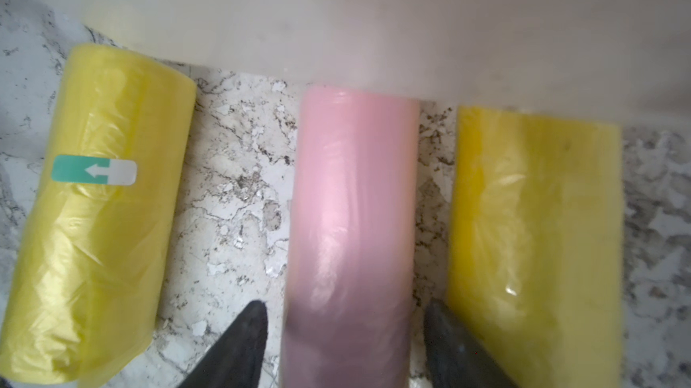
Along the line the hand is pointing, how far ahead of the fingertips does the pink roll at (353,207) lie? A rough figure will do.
In the pointing direction, the distance still to close between the jaws and the pink roll at (353,207) is 1 centimetre.
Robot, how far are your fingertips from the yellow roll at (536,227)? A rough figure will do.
The distance from the fingertips to the yellow roll at (536,227) is 7 centimetres.
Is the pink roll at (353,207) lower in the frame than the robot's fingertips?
No.
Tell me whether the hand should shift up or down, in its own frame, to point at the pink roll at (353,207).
In the gripper's own frame, pointing straight at the pink roll at (353,207) requires the gripper to move up.
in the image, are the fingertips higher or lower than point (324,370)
The fingertips are higher in the image.
